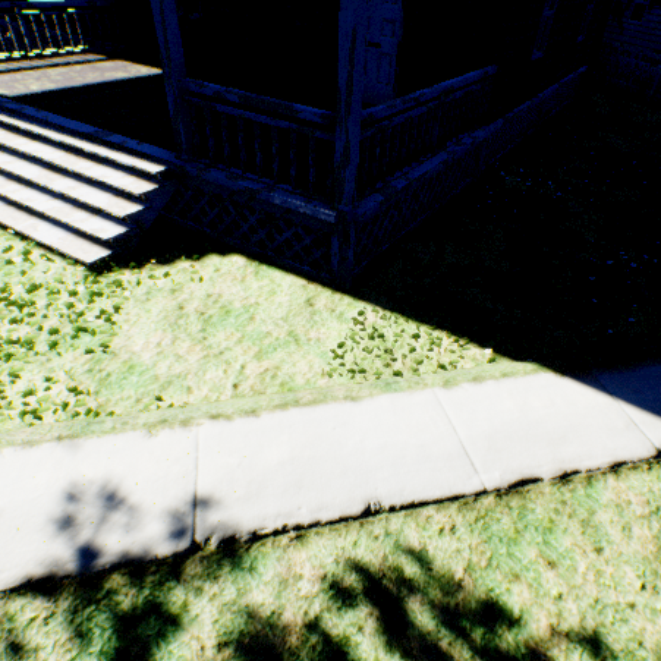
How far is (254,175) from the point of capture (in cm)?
610

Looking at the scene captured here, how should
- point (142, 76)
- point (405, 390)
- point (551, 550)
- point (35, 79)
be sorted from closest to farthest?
point (551, 550)
point (405, 390)
point (35, 79)
point (142, 76)

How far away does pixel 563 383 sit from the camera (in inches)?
184

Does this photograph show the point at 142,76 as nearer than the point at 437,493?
No

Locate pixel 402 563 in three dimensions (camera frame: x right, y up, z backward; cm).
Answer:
(51, -163, -322)

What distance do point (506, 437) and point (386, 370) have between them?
55.1 inches

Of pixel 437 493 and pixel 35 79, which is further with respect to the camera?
pixel 35 79

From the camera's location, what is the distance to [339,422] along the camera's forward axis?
166 inches

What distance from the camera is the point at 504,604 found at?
3.01 metres

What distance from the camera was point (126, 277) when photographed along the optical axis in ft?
20.3

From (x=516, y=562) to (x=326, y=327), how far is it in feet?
10.3

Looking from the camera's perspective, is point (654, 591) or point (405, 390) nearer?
point (654, 591)

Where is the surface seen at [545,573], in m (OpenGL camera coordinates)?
(1.52, -1.72, -3.16)

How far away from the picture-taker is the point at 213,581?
10.3ft

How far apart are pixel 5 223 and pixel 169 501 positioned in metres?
5.34

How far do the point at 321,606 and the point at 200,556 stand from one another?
90 centimetres

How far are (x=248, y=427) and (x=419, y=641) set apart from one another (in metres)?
2.13

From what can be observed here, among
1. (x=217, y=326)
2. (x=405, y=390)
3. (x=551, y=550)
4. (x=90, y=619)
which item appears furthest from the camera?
(x=217, y=326)

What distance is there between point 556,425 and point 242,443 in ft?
9.40

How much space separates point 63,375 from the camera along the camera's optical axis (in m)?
4.78

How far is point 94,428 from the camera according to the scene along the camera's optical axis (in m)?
4.14

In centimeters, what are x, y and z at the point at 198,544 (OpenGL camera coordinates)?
(-91, -150, -335)

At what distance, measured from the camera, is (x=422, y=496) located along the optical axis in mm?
3648
